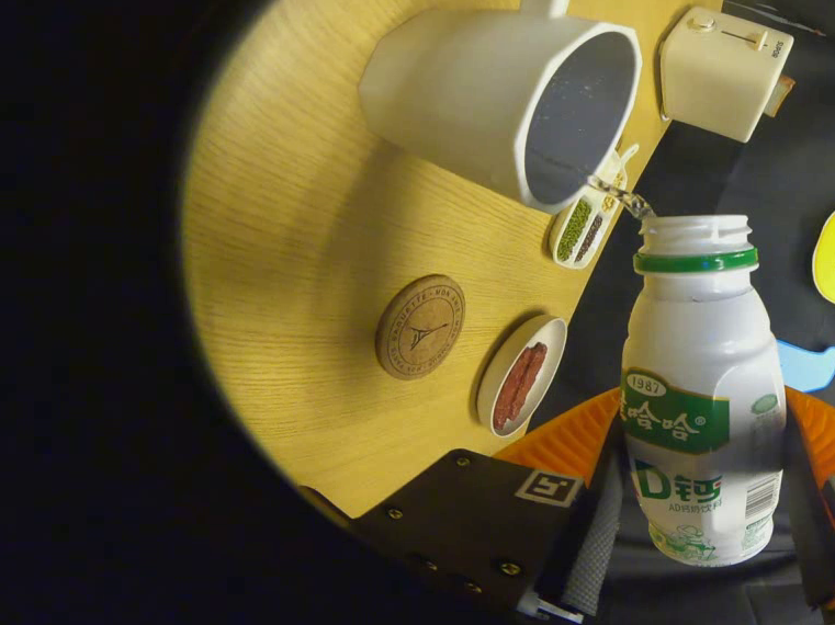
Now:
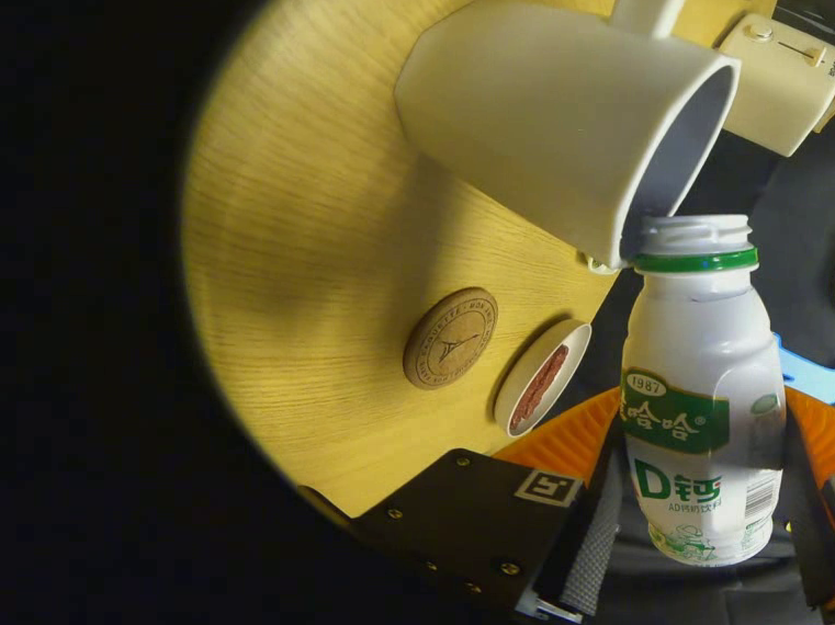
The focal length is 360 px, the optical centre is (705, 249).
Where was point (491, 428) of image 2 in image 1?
[475, 423]
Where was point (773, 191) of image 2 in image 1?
[738, 179]
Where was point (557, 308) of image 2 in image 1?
[529, 303]
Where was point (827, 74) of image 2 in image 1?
[771, 56]
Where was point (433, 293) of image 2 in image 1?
[400, 278]
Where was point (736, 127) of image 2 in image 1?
[691, 117]
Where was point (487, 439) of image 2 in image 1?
[480, 437]
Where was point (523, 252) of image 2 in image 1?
[485, 242]
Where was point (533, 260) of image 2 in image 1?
[497, 251]
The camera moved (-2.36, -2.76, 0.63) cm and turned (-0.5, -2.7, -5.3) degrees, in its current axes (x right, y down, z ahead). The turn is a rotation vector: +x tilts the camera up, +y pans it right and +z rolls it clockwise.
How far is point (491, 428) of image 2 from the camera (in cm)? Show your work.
Match in image 1: (475, 423)
Lens distortion: too large to triangulate
Depth by eye: about 33.0 cm
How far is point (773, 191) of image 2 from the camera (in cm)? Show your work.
Match in image 1: (738, 179)
Lens distortion: too large to triangulate
Depth by eye: about 73.6 cm
